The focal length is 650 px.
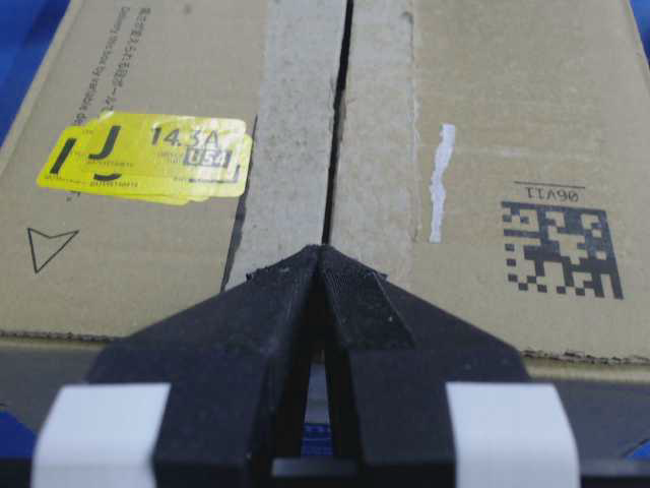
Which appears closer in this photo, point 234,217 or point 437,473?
point 437,473

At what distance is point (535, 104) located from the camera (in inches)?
8.36

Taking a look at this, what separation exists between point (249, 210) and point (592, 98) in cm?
12.1

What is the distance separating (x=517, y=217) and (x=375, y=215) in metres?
0.040

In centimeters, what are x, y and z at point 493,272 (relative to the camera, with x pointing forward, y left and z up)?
(17.3, -4.8, -0.9)

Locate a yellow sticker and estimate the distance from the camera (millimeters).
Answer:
(153, 154), 198 millimeters

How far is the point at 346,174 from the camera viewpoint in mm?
194

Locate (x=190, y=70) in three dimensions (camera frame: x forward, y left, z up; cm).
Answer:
(22.0, 4.2, 5.8)

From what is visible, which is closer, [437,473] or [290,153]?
[437,473]

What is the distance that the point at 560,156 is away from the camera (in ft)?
0.652

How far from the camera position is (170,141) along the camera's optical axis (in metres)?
0.201

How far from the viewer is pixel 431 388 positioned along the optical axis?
74 millimetres

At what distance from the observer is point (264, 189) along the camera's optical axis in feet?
0.621

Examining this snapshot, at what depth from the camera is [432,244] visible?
179 mm

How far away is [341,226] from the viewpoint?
7.41 inches

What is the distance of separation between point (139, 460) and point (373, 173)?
140 millimetres

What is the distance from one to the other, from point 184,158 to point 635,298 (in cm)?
13.3
